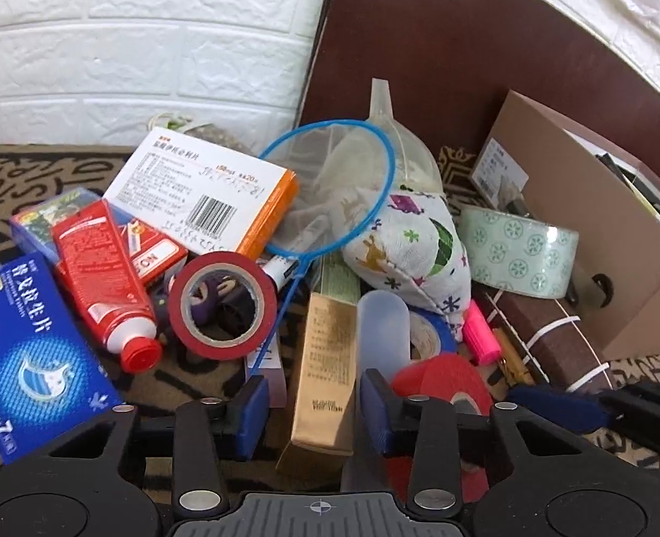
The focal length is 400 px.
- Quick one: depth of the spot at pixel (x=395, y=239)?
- 17.9 centimetres
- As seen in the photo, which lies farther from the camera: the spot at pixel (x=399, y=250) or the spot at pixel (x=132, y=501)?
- the spot at pixel (x=399, y=250)
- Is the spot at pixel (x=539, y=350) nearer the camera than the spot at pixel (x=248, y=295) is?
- no
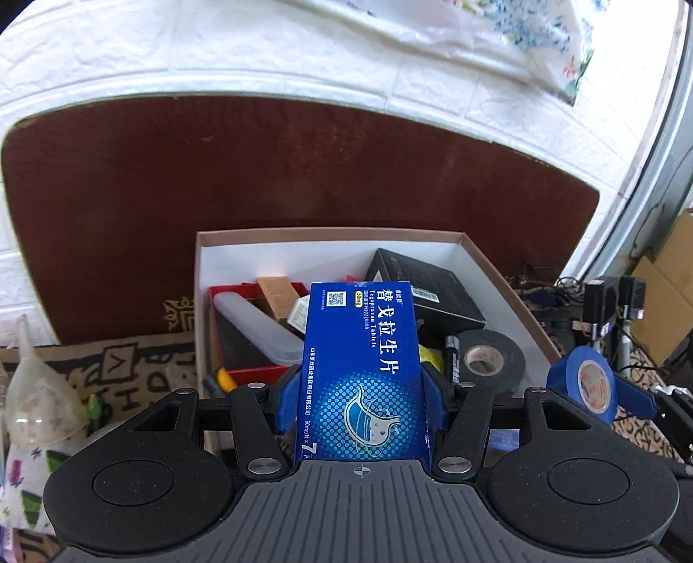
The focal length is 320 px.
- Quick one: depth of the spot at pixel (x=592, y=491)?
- 4.3 centimetres
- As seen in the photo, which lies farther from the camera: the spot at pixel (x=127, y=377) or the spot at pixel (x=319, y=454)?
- the spot at pixel (x=127, y=377)
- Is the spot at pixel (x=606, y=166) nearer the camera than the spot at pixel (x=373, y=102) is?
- no
